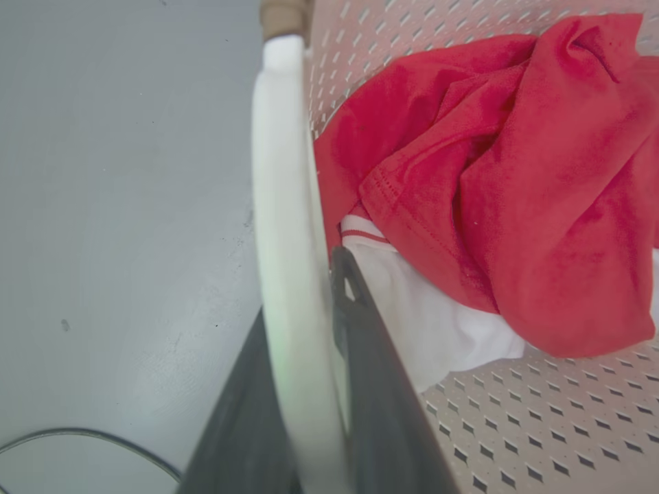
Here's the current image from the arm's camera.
Measured from the camera, the farther of point column 524, row 261 and point column 93, row 326 is point column 93, row 326.
From where the picture was taken, point column 170, row 401 is about 0.396 m away.
Of point column 551, row 165 and point column 171, row 136, the shallower in depth is point column 551, row 165.
